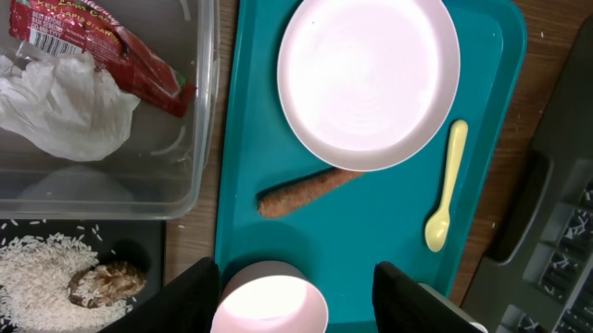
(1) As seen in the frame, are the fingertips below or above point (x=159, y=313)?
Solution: above
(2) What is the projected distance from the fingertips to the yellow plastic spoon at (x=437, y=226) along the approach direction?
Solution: 22.4 cm
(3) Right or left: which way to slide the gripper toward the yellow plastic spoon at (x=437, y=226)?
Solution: right
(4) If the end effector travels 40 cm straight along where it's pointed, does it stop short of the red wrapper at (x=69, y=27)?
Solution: no
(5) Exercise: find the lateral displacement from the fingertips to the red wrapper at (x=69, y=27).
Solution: 17.2 cm to the left
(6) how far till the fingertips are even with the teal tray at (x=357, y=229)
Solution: 21.2 cm
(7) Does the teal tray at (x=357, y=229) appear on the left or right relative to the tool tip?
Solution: right
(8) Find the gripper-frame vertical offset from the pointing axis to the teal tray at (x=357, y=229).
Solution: 14.7 cm down
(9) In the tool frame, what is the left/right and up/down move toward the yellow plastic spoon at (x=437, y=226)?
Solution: 17.0 cm to the right, then 15.2 cm down
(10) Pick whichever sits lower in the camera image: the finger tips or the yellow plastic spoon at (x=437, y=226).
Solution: the finger tips
